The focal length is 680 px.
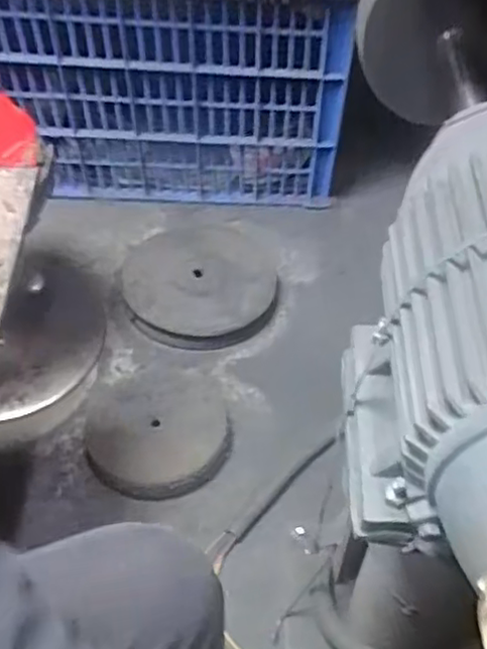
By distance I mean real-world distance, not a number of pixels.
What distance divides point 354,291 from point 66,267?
570 millimetres

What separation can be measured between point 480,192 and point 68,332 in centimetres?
92.1

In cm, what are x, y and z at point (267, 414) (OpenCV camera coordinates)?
(4.2, 15.5, 115.8)

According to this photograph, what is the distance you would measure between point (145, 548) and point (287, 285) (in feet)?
3.093

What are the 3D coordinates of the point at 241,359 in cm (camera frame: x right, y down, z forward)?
(-0.3, 6.5, 125.2)

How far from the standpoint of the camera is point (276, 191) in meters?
1.554

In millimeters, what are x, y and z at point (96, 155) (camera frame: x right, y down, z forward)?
(-298, -340, 1498)

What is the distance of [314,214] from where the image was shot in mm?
1551

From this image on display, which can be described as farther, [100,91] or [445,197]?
[100,91]

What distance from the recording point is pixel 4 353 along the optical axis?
117.9 centimetres

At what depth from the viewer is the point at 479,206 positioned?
0.450 meters

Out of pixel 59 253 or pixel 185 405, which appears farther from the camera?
pixel 59 253

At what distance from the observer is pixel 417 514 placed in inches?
16.36

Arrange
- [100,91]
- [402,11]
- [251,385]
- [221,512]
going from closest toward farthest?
[402,11] → [221,512] → [251,385] → [100,91]

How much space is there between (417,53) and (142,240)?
0.745 meters

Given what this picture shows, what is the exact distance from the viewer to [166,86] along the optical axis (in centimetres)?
138.3

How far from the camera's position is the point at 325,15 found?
1319 millimetres

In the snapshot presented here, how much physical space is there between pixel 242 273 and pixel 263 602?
644 millimetres

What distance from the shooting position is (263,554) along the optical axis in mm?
969

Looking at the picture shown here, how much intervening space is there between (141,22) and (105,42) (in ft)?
0.272

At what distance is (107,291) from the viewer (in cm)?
131.7

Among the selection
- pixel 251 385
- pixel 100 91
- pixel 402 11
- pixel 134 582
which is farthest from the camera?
pixel 100 91

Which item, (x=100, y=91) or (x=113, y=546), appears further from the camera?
(x=100, y=91)
